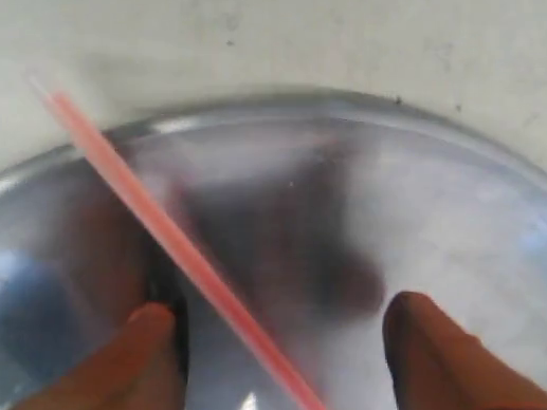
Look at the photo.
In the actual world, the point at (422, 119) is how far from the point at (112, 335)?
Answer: 9 centimeters
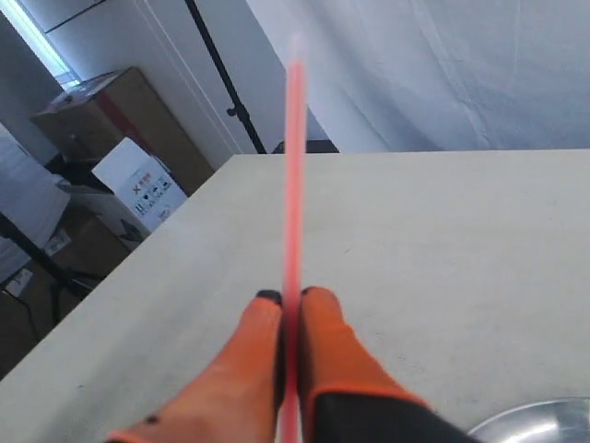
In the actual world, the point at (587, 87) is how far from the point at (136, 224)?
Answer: 154 centimeters
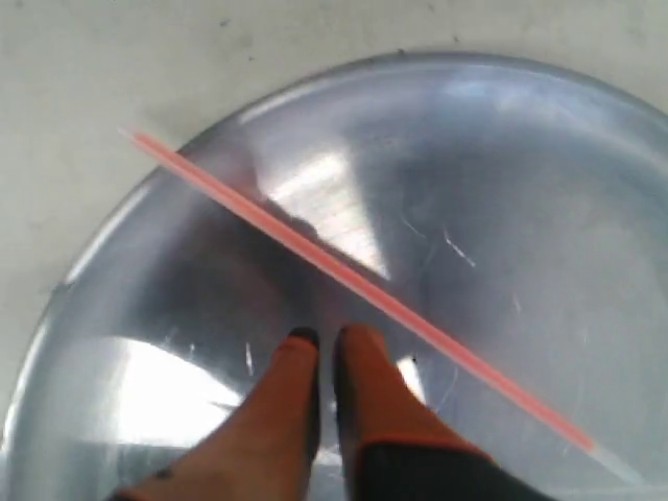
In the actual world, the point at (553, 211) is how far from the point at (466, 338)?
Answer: 5 centimeters
